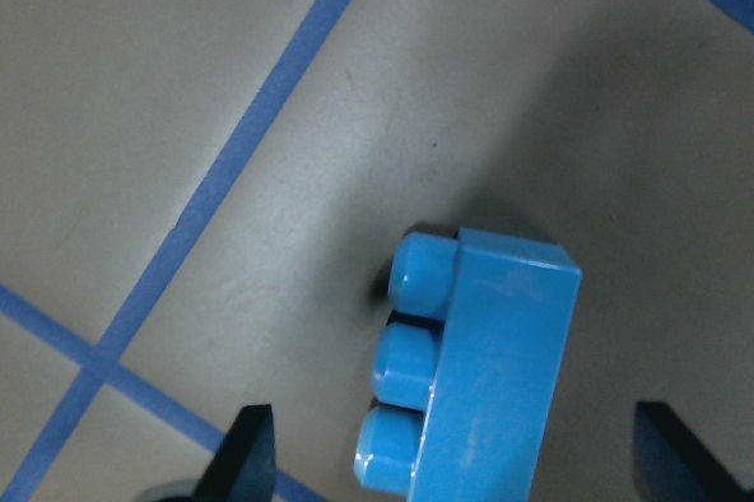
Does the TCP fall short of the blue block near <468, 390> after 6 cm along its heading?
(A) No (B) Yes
(A) No
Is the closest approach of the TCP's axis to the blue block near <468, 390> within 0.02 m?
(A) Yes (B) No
(A) Yes
